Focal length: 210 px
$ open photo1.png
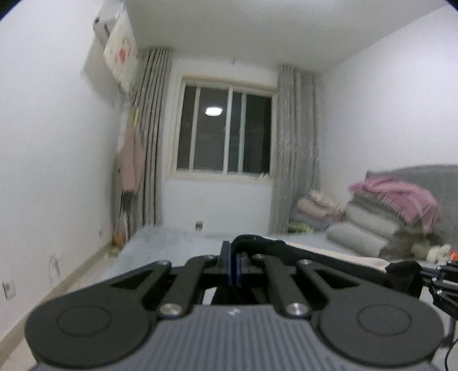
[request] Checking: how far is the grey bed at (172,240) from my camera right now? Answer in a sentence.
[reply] In camera coordinates, the grey bed at (172,240) has a depth of 1.33 meters.
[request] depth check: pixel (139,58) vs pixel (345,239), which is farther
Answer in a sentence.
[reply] Of pixel (139,58) and pixel (345,239), the camera is farther from pixel (139,58).
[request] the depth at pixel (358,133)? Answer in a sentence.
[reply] The camera sees pixel (358,133) at a depth of 2.17 meters.
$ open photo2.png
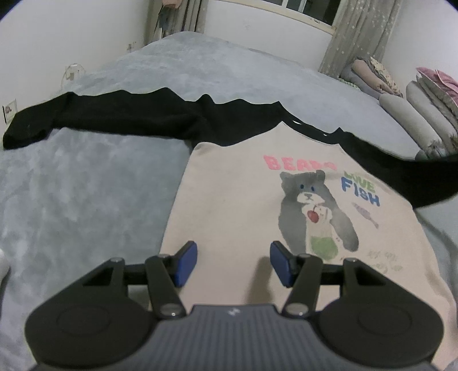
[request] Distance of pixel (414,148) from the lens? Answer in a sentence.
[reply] In camera coordinates, pixel (414,148) has a depth of 0.70 meters.
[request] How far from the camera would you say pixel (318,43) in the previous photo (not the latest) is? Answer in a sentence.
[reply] From where the picture was taken, pixel (318,43) in the previous photo (not the latest) is about 2.00 meters away.
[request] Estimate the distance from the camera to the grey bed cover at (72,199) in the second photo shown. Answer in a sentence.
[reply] As far as I can tell, the grey bed cover at (72,199) in the second photo shown is 0.15 meters from the camera.
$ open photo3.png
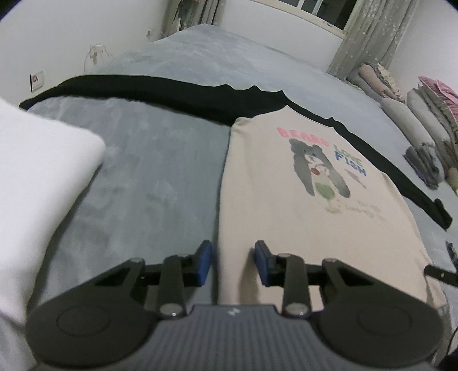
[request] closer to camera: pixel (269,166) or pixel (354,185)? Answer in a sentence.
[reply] The nearer to the camera, of pixel (269,166) and pixel (354,185), is pixel (269,166).
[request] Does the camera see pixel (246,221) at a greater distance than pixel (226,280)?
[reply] yes
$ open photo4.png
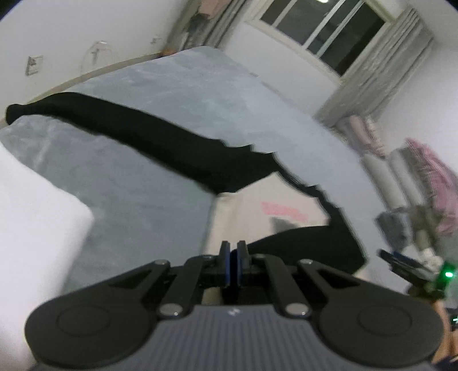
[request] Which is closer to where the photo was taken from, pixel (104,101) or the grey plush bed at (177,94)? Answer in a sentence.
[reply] Out of pixel (104,101) and the grey plush bed at (177,94), closest to the camera is pixel (104,101).
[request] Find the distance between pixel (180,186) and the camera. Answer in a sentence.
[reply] Pixel (180,186) is at a depth of 0.28 meters.
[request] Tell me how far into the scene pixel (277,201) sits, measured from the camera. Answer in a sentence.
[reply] The scene depth at pixel (277,201) is 0.39 meters.
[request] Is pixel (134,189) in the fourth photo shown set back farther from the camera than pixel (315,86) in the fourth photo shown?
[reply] no
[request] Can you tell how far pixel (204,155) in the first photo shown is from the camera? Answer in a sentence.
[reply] The camera is separated from pixel (204,155) in the first photo shown by 2.80 meters.
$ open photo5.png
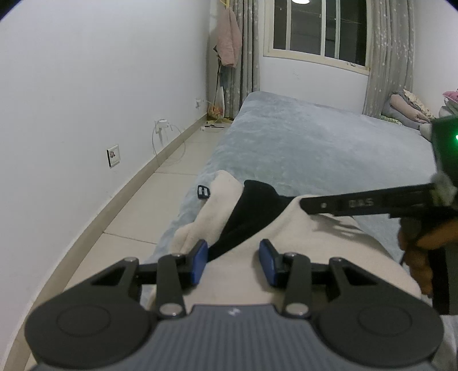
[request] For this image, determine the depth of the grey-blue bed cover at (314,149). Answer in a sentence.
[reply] The distance between the lens and the grey-blue bed cover at (314,149) is 0.64 meters.
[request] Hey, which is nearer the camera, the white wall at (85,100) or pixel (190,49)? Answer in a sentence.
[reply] Comparing the white wall at (85,100) with pixel (190,49), the nearer to the camera is the white wall at (85,100).
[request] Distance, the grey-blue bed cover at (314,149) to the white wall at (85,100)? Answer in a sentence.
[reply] The distance of the grey-blue bed cover at (314,149) from the white wall at (85,100) is about 0.95 meters.
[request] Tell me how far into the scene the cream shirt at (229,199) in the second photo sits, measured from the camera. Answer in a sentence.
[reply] Looking through the camera, the cream shirt at (229,199) in the second photo is about 0.20 meters away.
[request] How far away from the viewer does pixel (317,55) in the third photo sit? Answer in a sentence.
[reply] Pixel (317,55) in the third photo has a depth from the camera of 2.06 meters.
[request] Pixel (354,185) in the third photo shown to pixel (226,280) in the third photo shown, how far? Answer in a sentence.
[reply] The 3D distance between pixel (354,185) in the third photo shown and pixel (226,280) in the third photo shown comes to 0.27 meters.
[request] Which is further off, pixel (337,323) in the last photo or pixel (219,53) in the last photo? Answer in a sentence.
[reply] For pixel (337,323) in the last photo versus pixel (219,53) in the last photo, the deeper object is pixel (219,53) in the last photo.
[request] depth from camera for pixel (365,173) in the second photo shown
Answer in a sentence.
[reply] Pixel (365,173) in the second photo shown sits 0.32 meters from the camera.
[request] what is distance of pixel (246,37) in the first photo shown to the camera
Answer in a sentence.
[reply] The camera sees pixel (246,37) in the first photo shown at a depth of 2.10 meters.
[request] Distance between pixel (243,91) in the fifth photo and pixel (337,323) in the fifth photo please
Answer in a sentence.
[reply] Between pixel (243,91) in the fifth photo and pixel (337,323) in the fifth photo, the distance is 2.60 meters.
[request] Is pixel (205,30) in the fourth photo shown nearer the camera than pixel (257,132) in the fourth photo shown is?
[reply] no
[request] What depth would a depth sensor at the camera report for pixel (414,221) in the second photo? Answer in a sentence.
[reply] Seen from the camera, pixel (414,221) in the second photo lies at a depth of 0.27 meters.
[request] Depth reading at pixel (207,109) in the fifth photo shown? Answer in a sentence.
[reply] The depth of pixel (207,109) in the fifth photo shown is 2.44 meters.
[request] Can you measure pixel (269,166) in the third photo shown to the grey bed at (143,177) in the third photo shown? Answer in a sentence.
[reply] From pixel (269,166) in the third photo shown to the grey bed at (143,177) in the third photo shown it is 0.15 meters.
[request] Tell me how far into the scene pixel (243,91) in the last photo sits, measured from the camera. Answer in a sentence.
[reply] The camera sees pixel (243,91) in the last photo at a depth of 2.31 meters.
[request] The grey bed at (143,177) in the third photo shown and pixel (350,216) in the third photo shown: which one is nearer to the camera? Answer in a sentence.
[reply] Between the grey bed at (143,177) in the third photo shown and pixel (350,216) in the third photo shown, the one more in the foreground is the grey bed at (143,177) in the third photo shown.
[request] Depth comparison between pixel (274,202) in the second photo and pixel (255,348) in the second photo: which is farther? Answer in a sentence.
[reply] Between pixel (274,202) in the second photo and pixel (255,348) in the second photo, the more distant from the lens is pixel (274,202) in the second photo.
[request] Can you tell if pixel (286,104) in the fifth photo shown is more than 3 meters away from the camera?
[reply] no
